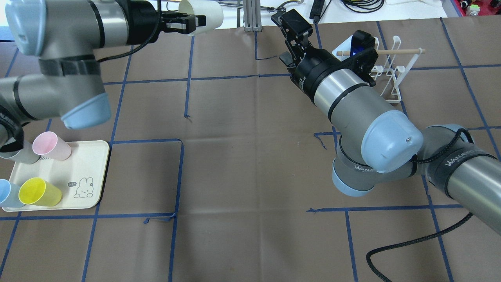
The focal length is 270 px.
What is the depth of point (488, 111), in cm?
87.6
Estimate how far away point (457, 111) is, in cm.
88.1
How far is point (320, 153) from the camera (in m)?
0.85
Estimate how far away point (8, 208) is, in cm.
81.9
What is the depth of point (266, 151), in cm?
86.3
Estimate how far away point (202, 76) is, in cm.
99.6
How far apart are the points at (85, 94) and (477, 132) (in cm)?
105.9
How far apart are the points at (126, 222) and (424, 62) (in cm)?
111.1
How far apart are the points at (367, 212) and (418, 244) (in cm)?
14.7
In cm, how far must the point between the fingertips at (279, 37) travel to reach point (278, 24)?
5.6
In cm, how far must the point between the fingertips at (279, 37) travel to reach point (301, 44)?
10.5
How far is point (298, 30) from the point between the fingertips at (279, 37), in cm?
11.6
